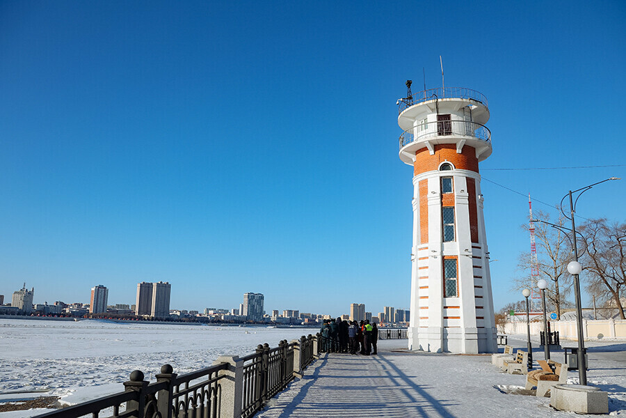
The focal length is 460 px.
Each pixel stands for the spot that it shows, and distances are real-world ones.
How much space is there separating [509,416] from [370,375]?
6.26 m

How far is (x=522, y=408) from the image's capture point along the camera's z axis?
9.28 meters

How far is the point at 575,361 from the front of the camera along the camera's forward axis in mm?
12578

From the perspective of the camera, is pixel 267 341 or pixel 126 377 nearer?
pixel 126 377

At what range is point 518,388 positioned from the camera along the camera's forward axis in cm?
1180

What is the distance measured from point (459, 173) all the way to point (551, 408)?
18.4 m

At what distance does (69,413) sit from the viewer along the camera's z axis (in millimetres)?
3021

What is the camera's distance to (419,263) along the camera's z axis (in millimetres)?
26594

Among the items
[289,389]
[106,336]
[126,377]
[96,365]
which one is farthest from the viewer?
[106,336]

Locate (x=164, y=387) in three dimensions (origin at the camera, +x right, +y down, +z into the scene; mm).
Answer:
(-1508, 1811, 4699)

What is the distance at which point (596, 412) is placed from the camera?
8914 millimetres

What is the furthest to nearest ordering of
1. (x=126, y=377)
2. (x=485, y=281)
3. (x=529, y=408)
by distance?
1. (x=485, y=281)
2. (x=126, y=377)
3. (x=529, y=408)

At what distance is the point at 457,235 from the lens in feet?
84.6

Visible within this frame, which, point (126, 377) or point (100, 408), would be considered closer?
point (100, 408)

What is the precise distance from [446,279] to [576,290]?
14.2m

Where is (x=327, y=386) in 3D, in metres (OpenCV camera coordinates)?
(0.37, 4.53, 11.85)

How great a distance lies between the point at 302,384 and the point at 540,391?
579 centimetres

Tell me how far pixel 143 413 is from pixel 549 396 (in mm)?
10011

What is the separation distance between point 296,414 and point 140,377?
5132 millimetres

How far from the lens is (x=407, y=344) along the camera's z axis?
3616 centimetres

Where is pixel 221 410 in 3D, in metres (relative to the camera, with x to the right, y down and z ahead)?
(-1.42, 3.12, 7.18)

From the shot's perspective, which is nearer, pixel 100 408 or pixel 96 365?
pixel 100 408

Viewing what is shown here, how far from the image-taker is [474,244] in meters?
26.0
